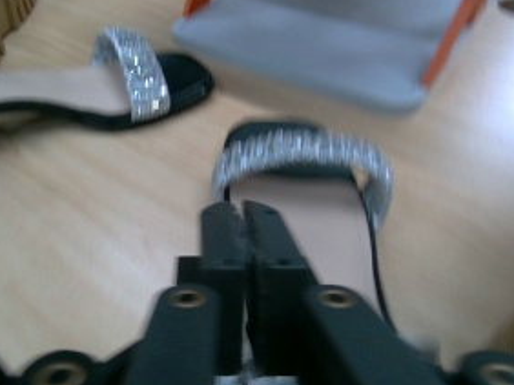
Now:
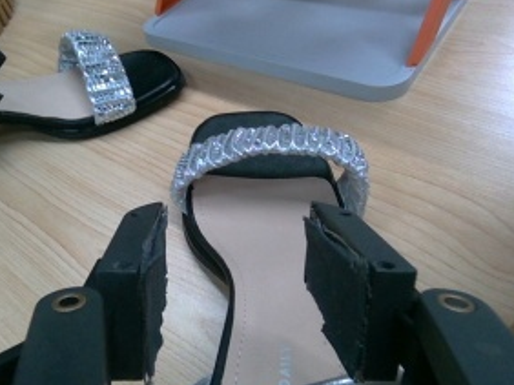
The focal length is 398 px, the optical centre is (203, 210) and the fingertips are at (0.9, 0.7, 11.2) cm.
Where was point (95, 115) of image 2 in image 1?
[132, 110]
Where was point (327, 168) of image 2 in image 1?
[351, 175]
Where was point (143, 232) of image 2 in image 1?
[226, 230]
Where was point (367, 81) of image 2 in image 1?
[384, 97]
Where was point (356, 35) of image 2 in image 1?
[374, 55]
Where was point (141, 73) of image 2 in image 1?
[174, 74]
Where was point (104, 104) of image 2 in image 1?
[143, 101]
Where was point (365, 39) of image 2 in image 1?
[382, 59]
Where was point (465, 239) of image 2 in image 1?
[470, 246]
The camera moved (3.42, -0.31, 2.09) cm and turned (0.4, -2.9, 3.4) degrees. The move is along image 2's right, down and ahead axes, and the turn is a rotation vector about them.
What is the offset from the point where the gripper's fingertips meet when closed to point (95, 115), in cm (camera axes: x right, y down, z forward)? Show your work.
In image 1: (132, 110)
Lens distortion: small
With the camera's turn undone = (132, 110) rotated by (-0.4, 2.9, -3.4) degrees = (147, 117)
Parallax in x = 147 - 95 = 52 px
Pixels from centre = 147 - 203 = -56 px
Depth = (focal length * move right - pixels from centre * move ahead) / parallax = (398 * 3.42 - (-56) * 2.09) / 52 = (1361.16 - (-117.04)) / 52 = 1478.2 / 52 = 28.4 cm
Right of the camera = (x - centre x) * depth / focal length = (95 - 203) * 28.4 / 398 = -7.7 cm
Down from the camera = (y - centre y) * depth / focal length = (115 - 210) * 28.4 / 398 = -6.8 cm
From the fingertips = (right, down, depth) - fingertips = (-7.7, -6.8, 28.4) - (0.9, 0.7, 11.2) = (-8.6, -7.5, 17.2) cm
Between the fingers? no
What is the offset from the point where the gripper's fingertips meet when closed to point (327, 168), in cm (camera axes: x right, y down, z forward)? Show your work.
In image 1: (351, 175)
Lens distortion: small
With the camera's turn undone = (351, 175) rotated by (-0.4, 2.9, -3.4) degrees = (372, 168)
Parallax in x = 372 - 327 = 45 px
Pixels from centre = 372 - 203 = 169 px
Depth = (focal length * move right - pixels from centre * move ahead) / parallax = (398 * 3.42 - 169 * 2.09) / 45 = (1361.16 - 353.21) / 45 = 1007.95 / 45 = 22.4 cm
Right of the camera = (x - centre x) * depth / focal length = (327 - 203) * 22.4 / 398 = 7.0 cm
Down from the camera = (y - centre y) * depth / focal length = (168 - 210) * 22.4 / 398 = -2.4 cm
From the fingertips = (right, down, depth) - fingertips = (7.0, -2.4, 22.4) - (0.9, 0.7, 11.2) = (6.1, -3.1, 11.2) cm
Between the fingers? no
